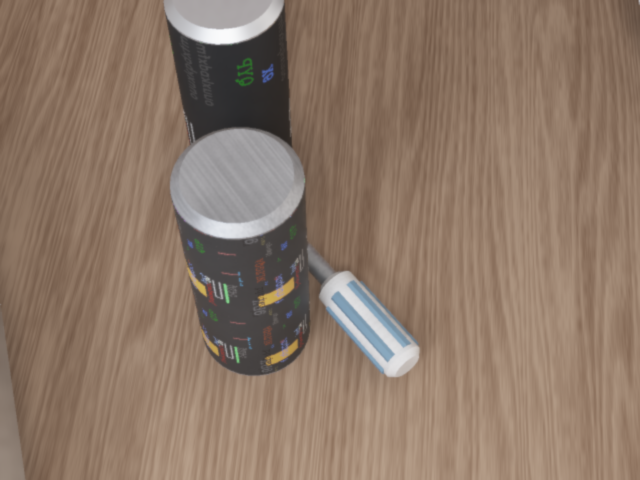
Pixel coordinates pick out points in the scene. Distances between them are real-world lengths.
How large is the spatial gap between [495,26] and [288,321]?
0.25 metres

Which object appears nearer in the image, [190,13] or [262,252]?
[262,252]

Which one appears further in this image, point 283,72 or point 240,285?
point 283,72

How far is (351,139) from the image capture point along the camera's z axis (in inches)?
23.66

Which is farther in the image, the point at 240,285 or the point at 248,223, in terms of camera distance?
the point at 240,285

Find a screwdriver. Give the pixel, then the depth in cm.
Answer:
[364,318], 52.0 cm

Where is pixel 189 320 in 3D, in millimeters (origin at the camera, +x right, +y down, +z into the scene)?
(-65, 40, 543)

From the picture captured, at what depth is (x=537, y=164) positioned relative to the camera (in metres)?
0.59

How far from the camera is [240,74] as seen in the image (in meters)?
0.48

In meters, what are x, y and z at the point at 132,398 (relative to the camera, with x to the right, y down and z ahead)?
(-0.090, 0.076, 0.522)

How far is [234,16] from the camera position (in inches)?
18.48

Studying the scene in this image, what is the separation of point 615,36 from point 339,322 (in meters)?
0.25

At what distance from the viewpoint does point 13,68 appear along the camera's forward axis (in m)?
0.63

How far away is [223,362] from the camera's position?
52.0cm

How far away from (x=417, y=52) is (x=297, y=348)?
8.18 inches

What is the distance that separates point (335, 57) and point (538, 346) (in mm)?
210

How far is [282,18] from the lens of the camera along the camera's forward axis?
0.48 m

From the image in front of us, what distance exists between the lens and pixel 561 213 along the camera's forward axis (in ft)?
1.88
